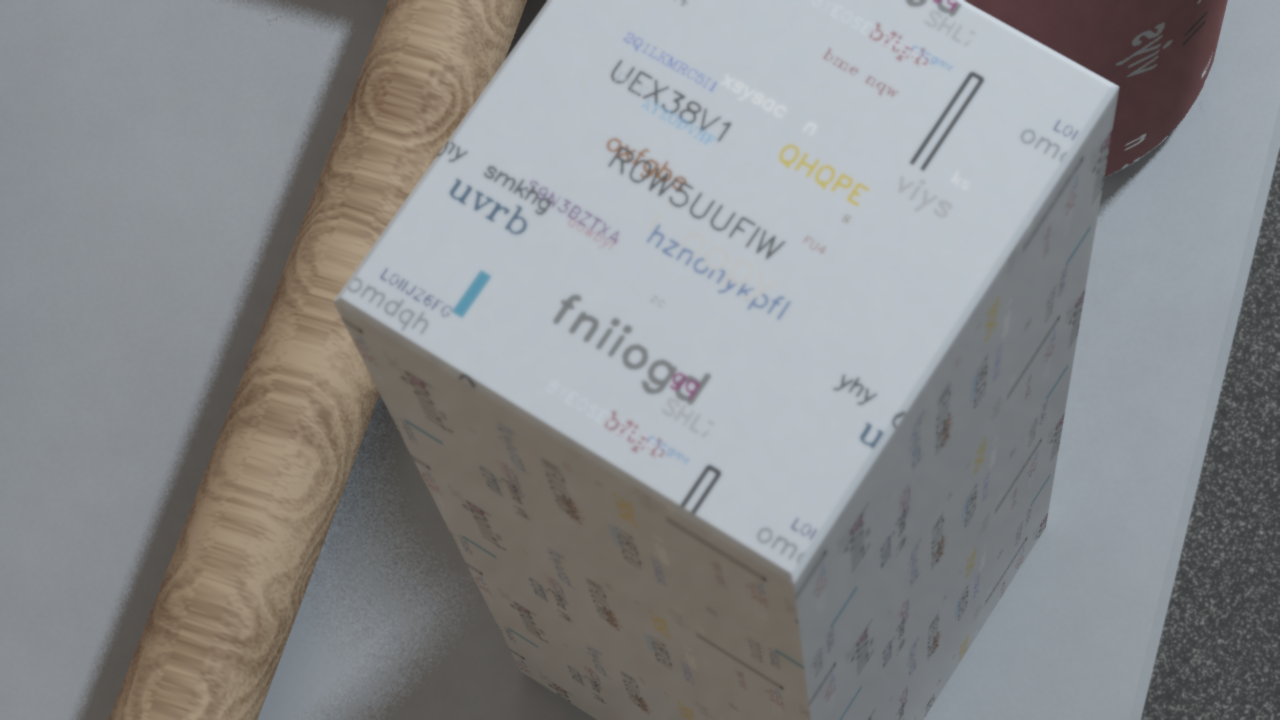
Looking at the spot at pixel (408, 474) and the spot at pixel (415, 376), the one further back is the spot at pixel (408, 474).
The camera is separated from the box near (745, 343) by 37cm.
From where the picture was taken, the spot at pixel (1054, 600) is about 57cm away.
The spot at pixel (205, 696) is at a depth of 55cm.
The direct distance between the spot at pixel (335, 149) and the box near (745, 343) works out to 22cm.
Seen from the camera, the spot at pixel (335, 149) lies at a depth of 58cm.
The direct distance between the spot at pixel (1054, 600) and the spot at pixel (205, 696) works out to 15cm.
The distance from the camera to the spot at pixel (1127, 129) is 57cm.
